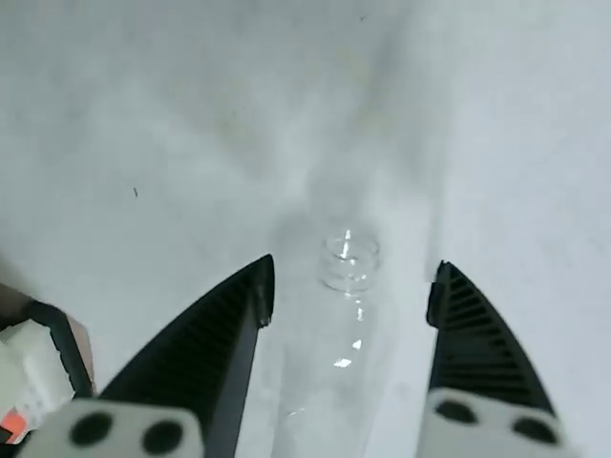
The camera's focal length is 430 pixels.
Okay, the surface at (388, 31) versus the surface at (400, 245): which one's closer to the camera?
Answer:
surface at (388, 31)
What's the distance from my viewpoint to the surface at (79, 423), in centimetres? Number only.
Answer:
7.3
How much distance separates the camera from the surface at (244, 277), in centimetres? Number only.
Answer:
12.5
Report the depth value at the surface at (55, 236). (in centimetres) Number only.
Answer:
17.4
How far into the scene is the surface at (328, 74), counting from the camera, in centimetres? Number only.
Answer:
13.2
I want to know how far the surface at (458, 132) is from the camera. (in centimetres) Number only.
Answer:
13.5
